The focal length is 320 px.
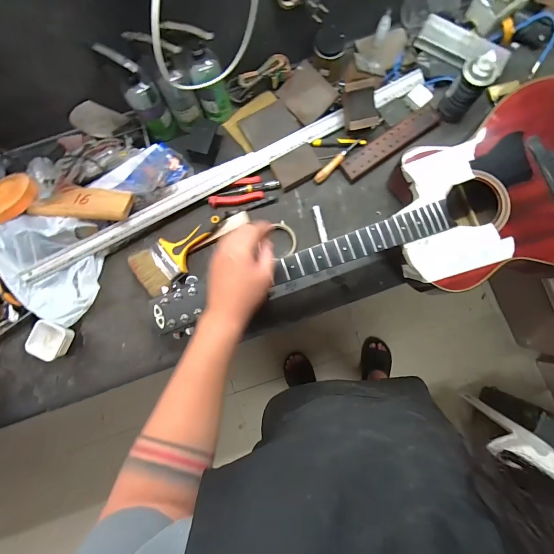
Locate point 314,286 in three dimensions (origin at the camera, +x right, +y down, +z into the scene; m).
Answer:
(0.083, 0.021, 0.701)

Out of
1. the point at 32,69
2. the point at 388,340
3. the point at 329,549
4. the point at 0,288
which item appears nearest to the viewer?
the point at 329,549

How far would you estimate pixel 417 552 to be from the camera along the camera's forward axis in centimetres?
17.3

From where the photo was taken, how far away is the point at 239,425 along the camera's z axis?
4.467ft

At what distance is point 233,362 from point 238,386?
0.108m

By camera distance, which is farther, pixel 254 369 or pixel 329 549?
pixel 254 369

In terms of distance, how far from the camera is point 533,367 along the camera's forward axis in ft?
4.511

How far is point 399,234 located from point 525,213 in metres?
0.271

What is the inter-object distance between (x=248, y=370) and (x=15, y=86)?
3.999ft

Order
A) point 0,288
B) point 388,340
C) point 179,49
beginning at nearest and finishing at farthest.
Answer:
point 179,49 → point 0,288 → point 388,340

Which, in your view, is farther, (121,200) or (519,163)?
(121,200)

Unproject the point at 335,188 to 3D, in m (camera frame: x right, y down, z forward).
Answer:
(0.134, -0.202, 0.731)

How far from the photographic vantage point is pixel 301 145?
2.381 ft

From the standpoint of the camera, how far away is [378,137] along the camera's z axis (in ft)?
2.384

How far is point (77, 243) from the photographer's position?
2.301 feet

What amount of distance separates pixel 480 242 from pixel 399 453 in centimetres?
45.9

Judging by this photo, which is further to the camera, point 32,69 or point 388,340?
point 388,340

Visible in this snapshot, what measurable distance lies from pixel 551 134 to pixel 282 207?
1.834 feet

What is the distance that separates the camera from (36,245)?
2.155ft

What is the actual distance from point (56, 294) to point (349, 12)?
94.1 cm

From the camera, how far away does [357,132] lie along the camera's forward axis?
736 millimetres

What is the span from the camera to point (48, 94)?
2.222 feet

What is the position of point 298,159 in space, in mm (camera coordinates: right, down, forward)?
(49, -268, 727)
